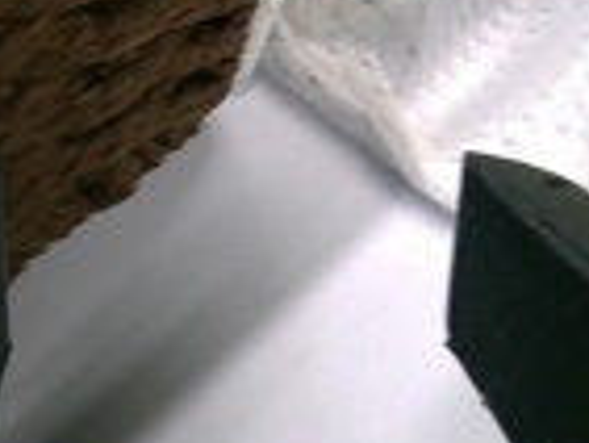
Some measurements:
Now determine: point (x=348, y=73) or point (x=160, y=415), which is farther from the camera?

point (x=348, y=73)

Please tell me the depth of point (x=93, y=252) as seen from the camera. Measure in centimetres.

14.1

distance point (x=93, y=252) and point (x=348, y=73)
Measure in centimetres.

6.3

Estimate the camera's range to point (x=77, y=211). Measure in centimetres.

14.0

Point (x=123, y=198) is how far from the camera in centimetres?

14.8

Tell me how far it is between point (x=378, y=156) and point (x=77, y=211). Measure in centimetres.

5.7

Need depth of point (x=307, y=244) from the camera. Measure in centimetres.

15.3

